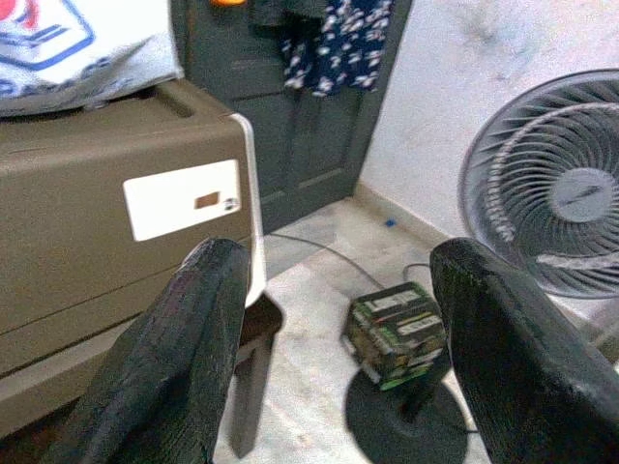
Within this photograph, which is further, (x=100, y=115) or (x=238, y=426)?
(x=238, y=426)

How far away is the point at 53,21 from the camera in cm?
28.2

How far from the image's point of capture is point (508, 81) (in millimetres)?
1066

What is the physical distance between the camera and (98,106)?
35.3 centimetres

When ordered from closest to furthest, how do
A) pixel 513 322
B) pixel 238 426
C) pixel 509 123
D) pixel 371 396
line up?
pixel 513 322
pixel 509 123
pixel 238 426
pixel 371 396

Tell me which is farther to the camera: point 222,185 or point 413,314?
point 413,314

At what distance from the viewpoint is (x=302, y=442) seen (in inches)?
32.32

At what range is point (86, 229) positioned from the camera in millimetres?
275

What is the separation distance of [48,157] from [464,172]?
444mm

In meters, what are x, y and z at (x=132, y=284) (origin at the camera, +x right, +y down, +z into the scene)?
(-0.140, 0.043, 0.313)

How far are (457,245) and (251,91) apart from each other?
0.925 meters

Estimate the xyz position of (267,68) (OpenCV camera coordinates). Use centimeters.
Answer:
(-9.9, -38.6, 93.3)

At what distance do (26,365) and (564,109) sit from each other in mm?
550

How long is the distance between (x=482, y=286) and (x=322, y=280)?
3.643ft

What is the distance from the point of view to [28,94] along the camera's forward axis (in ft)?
0.959

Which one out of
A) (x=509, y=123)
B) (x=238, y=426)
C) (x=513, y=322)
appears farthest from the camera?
(x=238, y=426)

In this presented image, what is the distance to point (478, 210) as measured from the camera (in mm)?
500

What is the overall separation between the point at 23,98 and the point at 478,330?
348mm

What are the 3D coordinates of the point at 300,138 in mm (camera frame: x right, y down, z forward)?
(-26, -269, 1156)

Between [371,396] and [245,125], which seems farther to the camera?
[371,396]

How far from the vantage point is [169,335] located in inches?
2.49

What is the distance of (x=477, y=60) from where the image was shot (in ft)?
3.603

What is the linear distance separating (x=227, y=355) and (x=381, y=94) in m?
1.355
